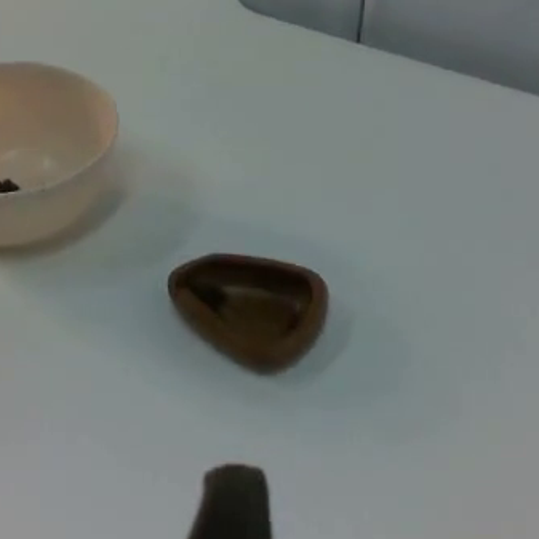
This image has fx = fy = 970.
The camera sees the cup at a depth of 56.9 cm.
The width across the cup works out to 9.0 cm.
